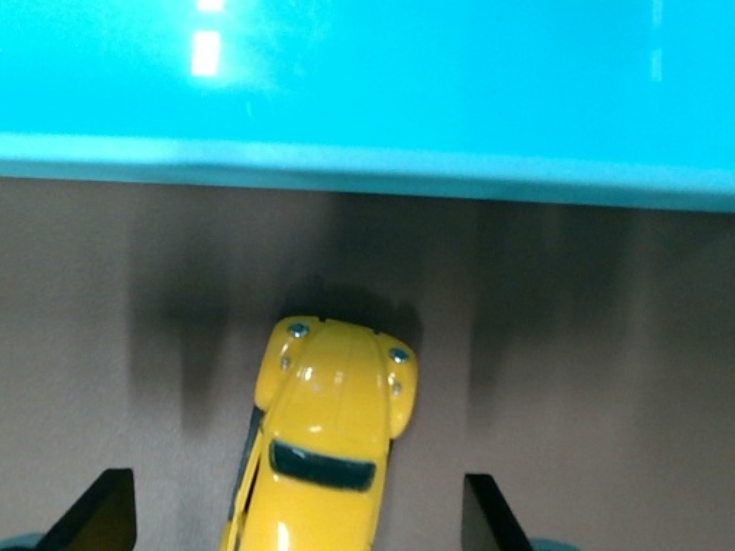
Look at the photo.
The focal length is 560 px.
- Does the point at (434,187) sit beyond the 32 cm mark from the camera? Write 1 for yes and 0 for no.
= 0
- Guess how far the bin at (209,18) is from the lens. Give it in centimetres. Leave out the unit.
= 18.5
- Is it more than 40 cm from the camera to the point at (200,544)? Write 1 for yes and 0 for no.
= 0
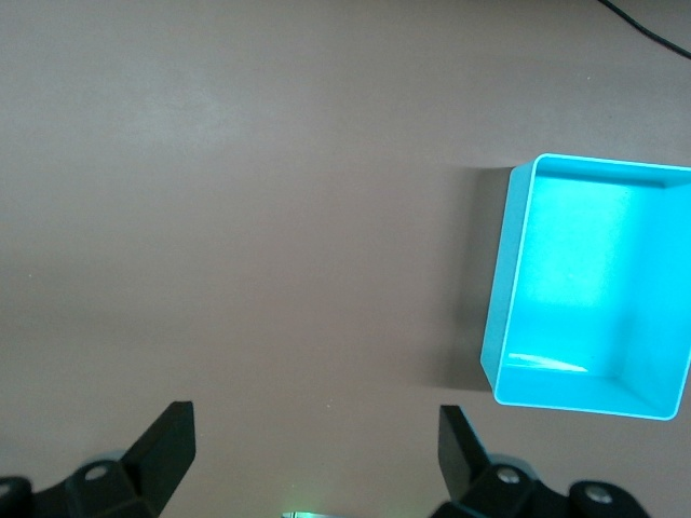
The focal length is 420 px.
- Does the bin at (502,270) sit beyond the 100 cm mark from the camera? Write 1 for yes and 0 for no.
= 0
- Guess how far the point at (265,98) is from the lens. Give it in centimetres. Leave out the unit.
= 58.1
- Is it more than 40 cm from the camera to the point at (273,159)? Write 1 for yes and 0 for no.
= 1
